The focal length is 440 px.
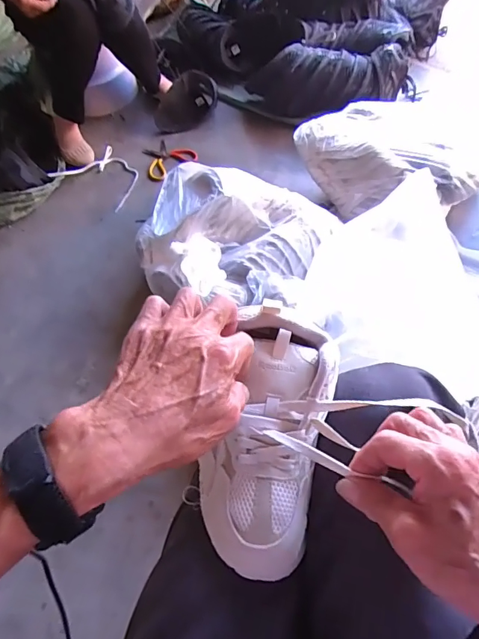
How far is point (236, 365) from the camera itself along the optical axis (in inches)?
11.61

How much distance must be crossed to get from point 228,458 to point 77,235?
3.232 feet

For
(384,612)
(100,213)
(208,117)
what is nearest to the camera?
(384,612)

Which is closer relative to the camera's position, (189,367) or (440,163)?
(189,367)

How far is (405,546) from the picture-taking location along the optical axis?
0.255 metres

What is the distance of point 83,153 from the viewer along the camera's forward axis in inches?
54.43

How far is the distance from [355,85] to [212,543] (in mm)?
1319

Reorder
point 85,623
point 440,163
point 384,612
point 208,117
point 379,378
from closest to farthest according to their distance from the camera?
1. point 384,612
2. point 379,378
3. point 85,623
4. point 440,163
5. point 208,117

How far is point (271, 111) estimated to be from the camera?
137.4 centimetres

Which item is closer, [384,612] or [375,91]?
[384,612]

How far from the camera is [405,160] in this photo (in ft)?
3.433

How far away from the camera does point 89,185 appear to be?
1.341m

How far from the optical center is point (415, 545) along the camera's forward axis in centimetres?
25.1

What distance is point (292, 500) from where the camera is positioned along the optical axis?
344mm

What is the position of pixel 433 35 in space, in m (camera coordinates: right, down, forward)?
(0.682, -0.997, 1.540)

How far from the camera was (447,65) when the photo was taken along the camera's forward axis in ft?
5.135

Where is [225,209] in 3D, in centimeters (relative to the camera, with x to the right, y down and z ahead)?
(-3.1, -24.1, 96.1)

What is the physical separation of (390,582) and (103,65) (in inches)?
60.88

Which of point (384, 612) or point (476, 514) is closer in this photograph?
point (476, 514)

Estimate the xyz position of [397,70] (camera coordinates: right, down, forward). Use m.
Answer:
(0.455, -0.718, 1.261)

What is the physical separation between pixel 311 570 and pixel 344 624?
42mm

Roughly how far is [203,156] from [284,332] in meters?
1.222

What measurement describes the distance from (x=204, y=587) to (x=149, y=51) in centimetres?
148.4
